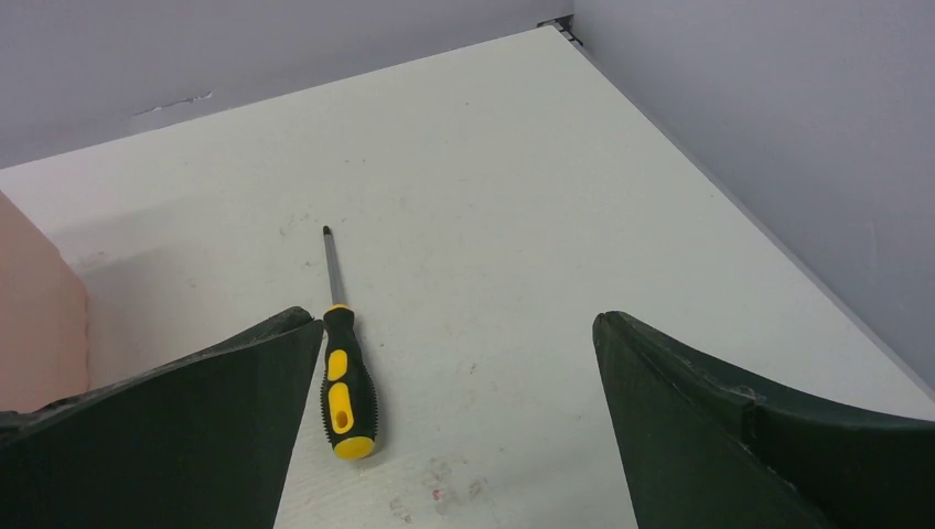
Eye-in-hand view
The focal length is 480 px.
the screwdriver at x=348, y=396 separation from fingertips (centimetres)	13.2
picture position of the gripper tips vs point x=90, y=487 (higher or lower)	higher
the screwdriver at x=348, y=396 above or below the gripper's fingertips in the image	below
